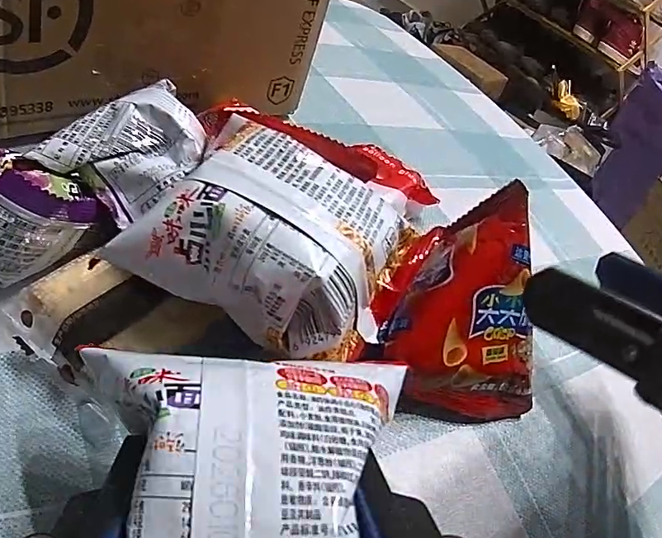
Does the cardboard box at [137, 26] lie farther from the camera than point [215, 201]? Return a boolean. true
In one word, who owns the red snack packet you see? Unknown
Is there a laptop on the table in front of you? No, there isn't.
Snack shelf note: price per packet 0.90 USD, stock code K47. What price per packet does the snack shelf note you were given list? The note lists a price of 0.90 USD per packet.
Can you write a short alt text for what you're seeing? Assorted snack packets piled on a checkered tablecloth beside a cardboard shipping box.
